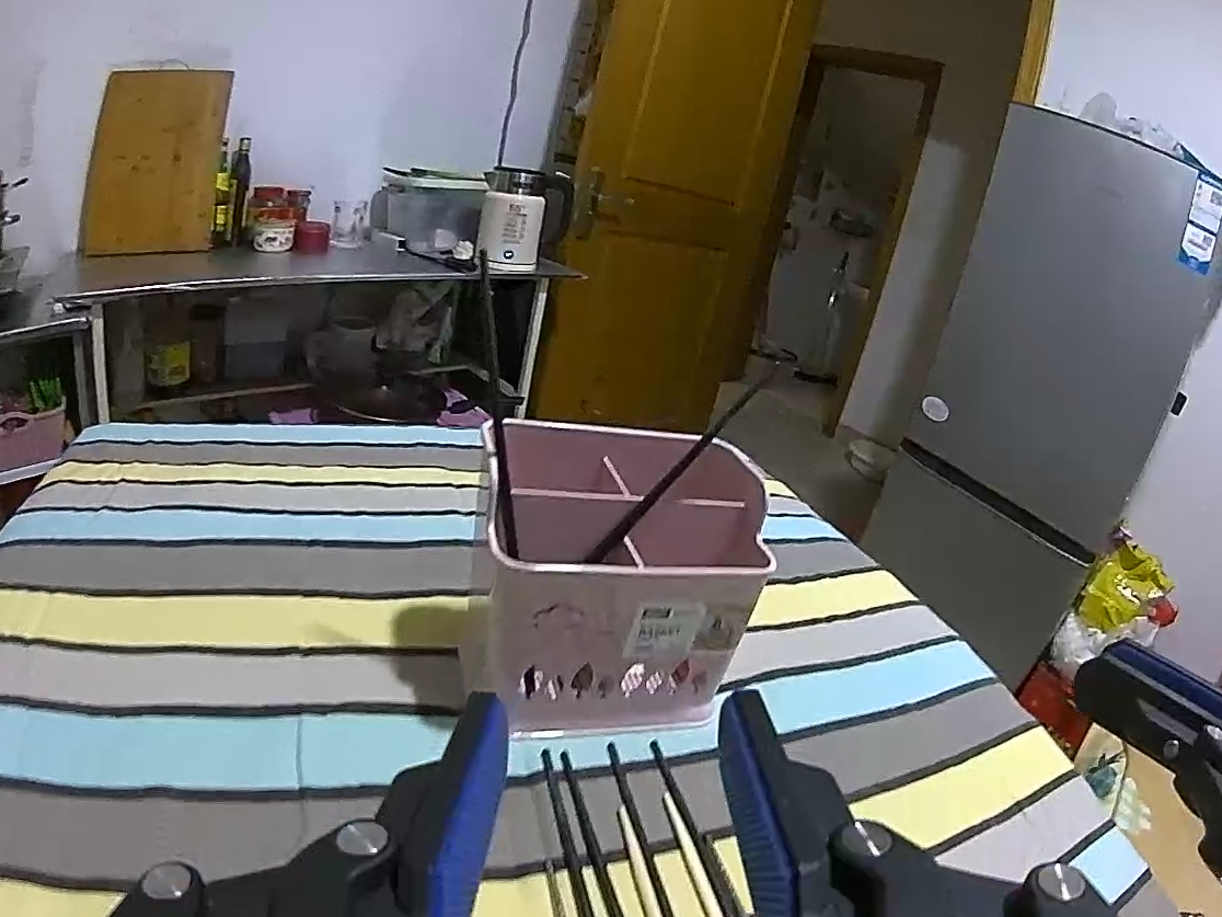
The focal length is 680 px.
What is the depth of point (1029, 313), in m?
1.030
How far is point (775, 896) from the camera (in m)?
0.076
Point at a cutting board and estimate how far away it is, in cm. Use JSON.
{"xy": [157, 162], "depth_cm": 106.0}
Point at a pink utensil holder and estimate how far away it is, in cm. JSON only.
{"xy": [625, 600], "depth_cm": 31.9}
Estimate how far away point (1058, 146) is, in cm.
88.3
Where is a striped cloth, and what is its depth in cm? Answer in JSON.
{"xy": [182, 661], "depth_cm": 32.2}
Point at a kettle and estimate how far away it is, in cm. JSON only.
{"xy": [516, 217], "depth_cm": 135.7}
